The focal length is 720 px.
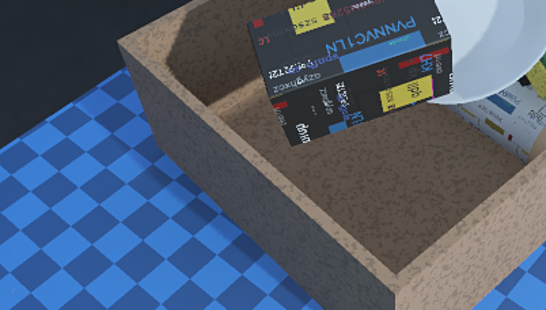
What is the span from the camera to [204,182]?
60.5 centimetres

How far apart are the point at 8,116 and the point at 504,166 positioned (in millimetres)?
1693

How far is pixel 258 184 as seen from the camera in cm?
49.0

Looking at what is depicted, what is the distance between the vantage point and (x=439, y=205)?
1.894 feet

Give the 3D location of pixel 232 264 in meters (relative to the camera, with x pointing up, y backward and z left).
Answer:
(-0.085, -0.572, 0.030)

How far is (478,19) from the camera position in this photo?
0.56 meters

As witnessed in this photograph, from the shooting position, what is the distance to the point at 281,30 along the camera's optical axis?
51.0 centimetres

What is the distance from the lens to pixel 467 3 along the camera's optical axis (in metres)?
0.57

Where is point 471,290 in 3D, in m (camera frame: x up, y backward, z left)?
(-0.095, -0.491, -0.139)

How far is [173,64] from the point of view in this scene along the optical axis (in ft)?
2.00

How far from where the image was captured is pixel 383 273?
410 millimetres
